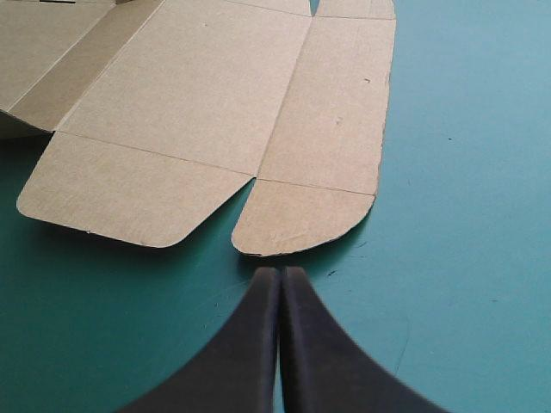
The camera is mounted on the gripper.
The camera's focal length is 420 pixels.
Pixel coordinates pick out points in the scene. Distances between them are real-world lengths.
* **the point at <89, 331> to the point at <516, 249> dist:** 28.9 centimeters.
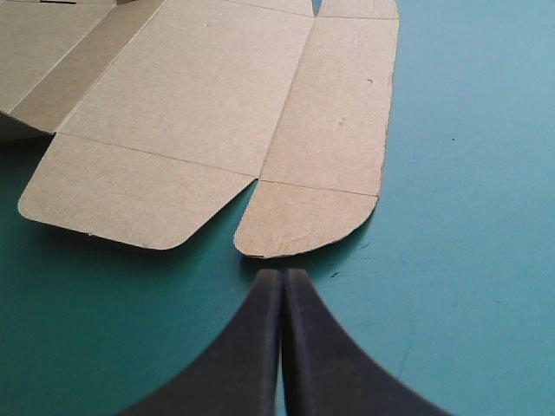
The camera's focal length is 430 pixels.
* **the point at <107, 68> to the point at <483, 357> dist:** 42.7 centimeters.
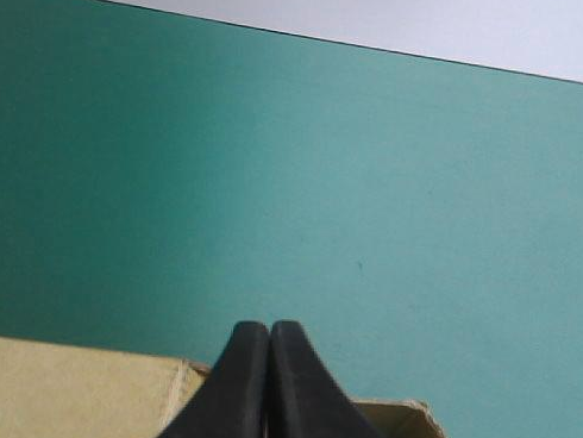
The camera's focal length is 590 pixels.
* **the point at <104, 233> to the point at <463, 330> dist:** 29.4 centimeters.
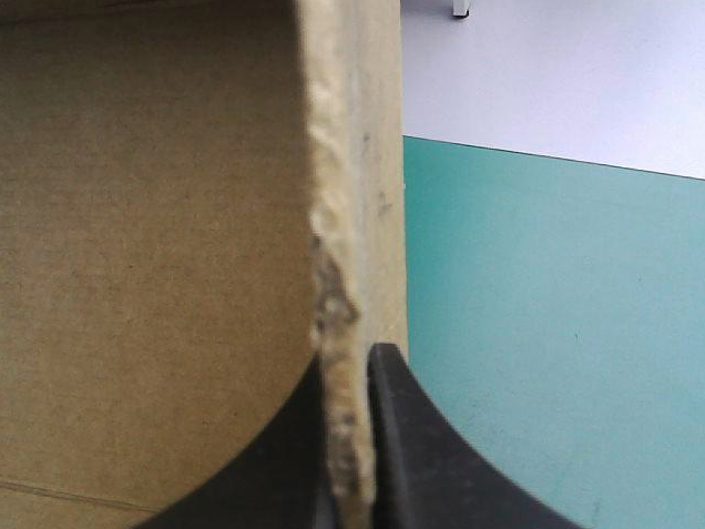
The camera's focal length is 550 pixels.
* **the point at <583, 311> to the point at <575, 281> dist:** 3.3 centimeters.
